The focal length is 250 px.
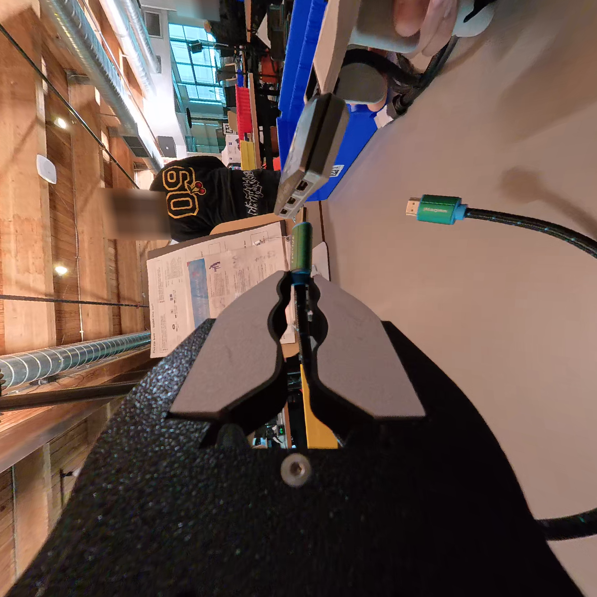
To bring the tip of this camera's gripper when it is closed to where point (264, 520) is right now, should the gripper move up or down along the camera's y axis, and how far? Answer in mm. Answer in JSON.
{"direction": "down", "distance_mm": 49}

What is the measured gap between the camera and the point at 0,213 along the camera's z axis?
2697mm

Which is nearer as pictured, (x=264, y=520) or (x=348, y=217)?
(x=264, y=520)

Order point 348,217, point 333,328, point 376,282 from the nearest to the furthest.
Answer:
point 333,328, point 376,282, point 348,217

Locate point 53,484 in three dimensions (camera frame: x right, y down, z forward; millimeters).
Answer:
(-3050, 2316, 3112)

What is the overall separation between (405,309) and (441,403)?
289 mm

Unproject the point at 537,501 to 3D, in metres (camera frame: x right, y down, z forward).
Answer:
(0.182, 0.155, 0.191)

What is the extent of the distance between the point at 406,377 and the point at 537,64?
24.5cm

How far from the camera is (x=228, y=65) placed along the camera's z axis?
4.606 metres

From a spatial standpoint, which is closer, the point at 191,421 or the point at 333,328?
the point at 191,421

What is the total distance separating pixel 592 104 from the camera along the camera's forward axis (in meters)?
0.145

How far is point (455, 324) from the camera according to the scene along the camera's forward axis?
0.255m

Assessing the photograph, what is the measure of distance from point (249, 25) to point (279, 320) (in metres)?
3.712

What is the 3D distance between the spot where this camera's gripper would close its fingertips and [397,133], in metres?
0.297

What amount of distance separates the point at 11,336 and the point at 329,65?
13.136 feet

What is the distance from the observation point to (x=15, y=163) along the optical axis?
2767 millimetres

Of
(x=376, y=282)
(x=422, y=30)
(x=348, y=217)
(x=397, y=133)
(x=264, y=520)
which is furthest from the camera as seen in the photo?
(x=348, y=217)

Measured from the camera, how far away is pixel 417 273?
0.306 metres

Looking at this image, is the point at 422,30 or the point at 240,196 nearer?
the point at 422,30

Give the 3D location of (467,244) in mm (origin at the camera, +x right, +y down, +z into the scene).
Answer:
(158, -50, 234)

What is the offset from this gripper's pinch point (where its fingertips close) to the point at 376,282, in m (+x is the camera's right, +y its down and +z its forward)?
(0.126, -0.015, 0.263)

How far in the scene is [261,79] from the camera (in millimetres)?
4549

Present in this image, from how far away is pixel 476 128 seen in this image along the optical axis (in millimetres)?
217

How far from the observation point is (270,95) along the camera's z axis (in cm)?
487.0

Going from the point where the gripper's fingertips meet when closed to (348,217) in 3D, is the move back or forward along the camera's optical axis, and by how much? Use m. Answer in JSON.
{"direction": "forward", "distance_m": 0.348}

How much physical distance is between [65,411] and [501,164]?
3699 mm

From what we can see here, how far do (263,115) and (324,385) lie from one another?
2489 millimetres
